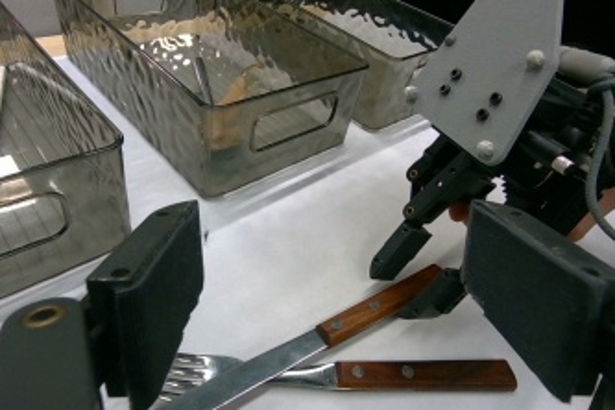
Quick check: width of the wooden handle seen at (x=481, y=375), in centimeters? 1.4 cm
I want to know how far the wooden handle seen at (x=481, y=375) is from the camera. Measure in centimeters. 21.0 cm
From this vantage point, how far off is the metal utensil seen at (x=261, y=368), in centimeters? 19.7 cm
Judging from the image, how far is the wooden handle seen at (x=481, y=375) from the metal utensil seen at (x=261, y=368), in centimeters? 11.6 cm
